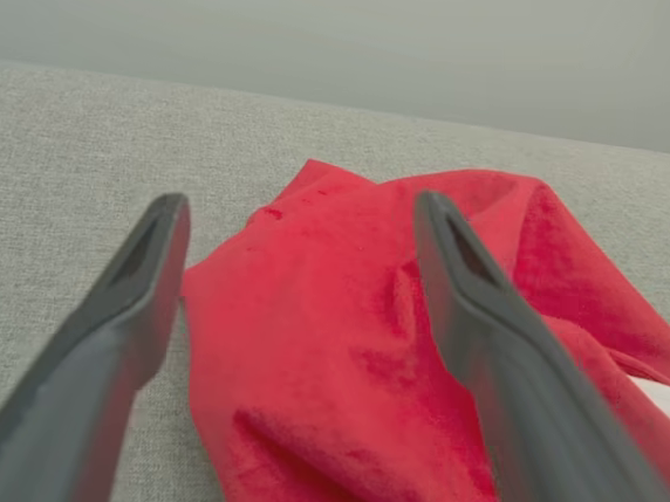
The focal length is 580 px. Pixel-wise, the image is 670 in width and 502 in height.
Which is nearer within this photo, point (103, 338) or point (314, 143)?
point (103, 338)

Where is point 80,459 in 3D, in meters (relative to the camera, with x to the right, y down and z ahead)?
(-0.027, 0.022, 0.062)

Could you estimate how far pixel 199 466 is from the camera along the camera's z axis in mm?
196

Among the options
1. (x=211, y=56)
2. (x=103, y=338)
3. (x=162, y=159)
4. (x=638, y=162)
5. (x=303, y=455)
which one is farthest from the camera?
(x=211, y=56)

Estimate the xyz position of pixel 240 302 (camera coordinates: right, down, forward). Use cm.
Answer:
(-3.4, 1.8, 20.8)

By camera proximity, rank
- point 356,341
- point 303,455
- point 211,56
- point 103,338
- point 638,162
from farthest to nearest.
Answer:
point 211,56 → point 638,162 → point 356,341 → point 303,455 → point 103,338

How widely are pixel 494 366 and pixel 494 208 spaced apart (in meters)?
0.150

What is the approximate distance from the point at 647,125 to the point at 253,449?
769 mm

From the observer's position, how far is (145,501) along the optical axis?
0.184 meters

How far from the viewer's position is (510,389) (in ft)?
0.242

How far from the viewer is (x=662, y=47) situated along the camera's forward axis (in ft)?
2.259

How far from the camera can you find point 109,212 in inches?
10.44

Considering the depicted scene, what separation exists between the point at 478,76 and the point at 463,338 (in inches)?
25.79

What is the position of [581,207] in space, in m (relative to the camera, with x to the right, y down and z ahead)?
(0.166, -0.031, 0.405)

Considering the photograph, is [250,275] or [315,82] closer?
[250,275]

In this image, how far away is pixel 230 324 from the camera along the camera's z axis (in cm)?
20.1

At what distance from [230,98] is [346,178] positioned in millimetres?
160

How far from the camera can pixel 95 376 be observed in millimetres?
68

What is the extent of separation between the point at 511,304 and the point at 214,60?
60.3cm

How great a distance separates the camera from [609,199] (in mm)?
429

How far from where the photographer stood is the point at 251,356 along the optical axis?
18.5cm

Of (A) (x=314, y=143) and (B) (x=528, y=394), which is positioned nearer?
(B) (x=528, y=394)

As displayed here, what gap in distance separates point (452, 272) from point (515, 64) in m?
0.661
